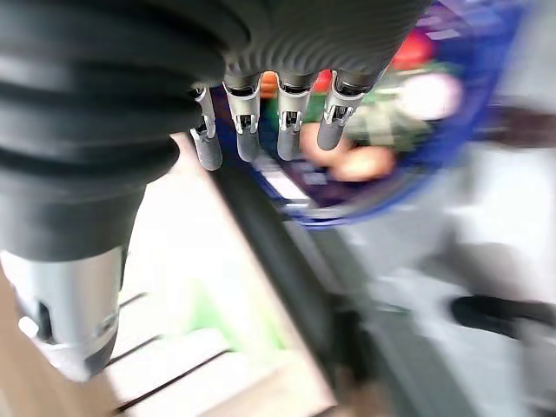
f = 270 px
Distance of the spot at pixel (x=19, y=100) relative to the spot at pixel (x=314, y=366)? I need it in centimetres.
about 39.0 cm
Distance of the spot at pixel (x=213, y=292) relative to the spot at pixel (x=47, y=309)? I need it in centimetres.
about 38.9 cm
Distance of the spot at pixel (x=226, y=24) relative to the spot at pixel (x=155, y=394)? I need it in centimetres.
about 58.0 cm
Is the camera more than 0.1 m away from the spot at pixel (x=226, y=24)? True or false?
false
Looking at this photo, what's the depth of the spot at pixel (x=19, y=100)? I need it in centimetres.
about 4.4 cm
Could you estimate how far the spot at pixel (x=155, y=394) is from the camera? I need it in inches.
about 19.2 in
